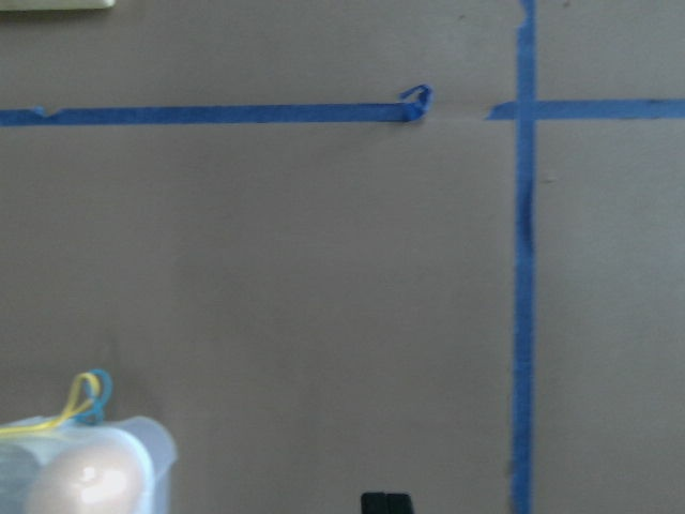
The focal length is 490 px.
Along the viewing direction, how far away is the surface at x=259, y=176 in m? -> 0.270 meters
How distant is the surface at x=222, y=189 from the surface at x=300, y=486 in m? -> 0.162 meters
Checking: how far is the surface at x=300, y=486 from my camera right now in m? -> 0.256 meters
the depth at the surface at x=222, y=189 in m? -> 0.270 meters
